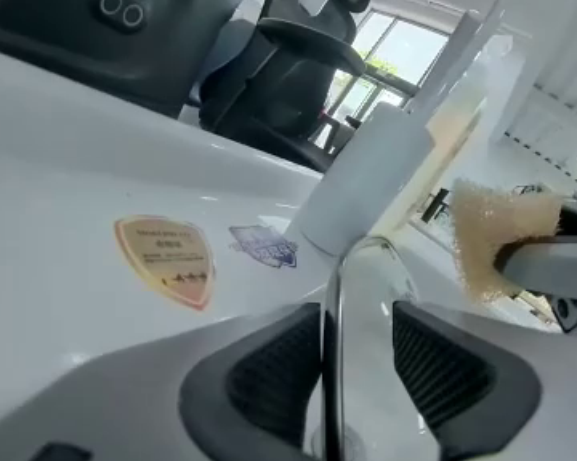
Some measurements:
Estimate the distance from the camera to the spot at pixel (281, 258). Measure in cm. Tell me briefly. Answer: Roughly 13.9 cm from the viewpoint.
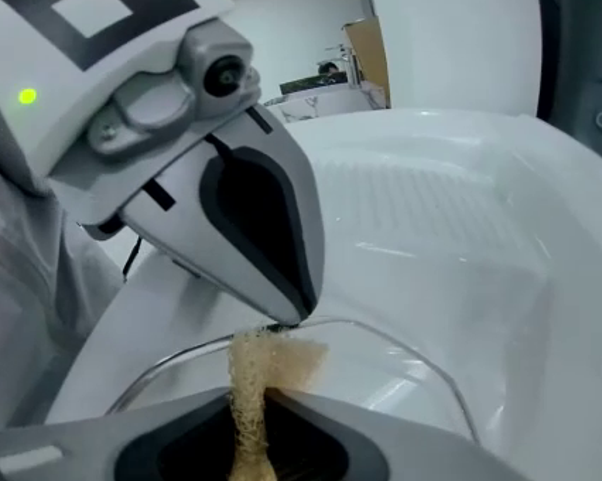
Estimate the distance from the camera to the tan sponge at (250, 393). Measure in cm. Tell me briefly. Answer: Roughly 6.6 cm from the viewpoint.
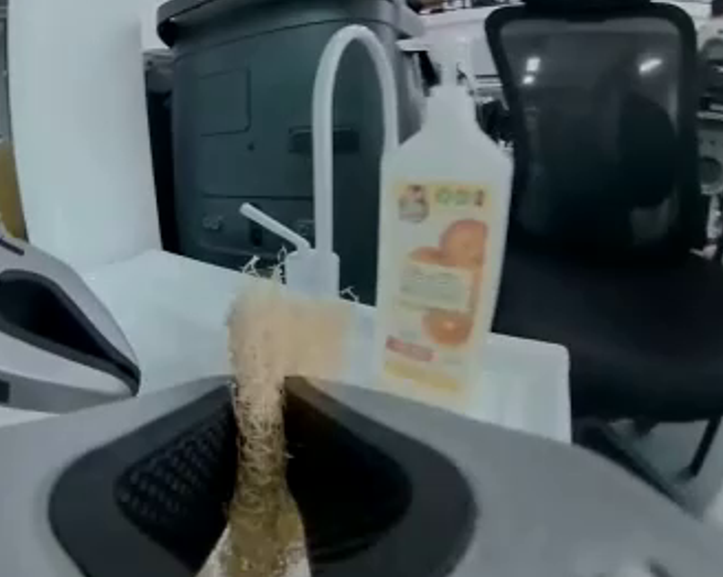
Estimate the distance from the camera to the tan scrubber at (276, 340). Measure in cm. Tell me briefly. Answer: Roughly 11.3 cm from the viewpoint.
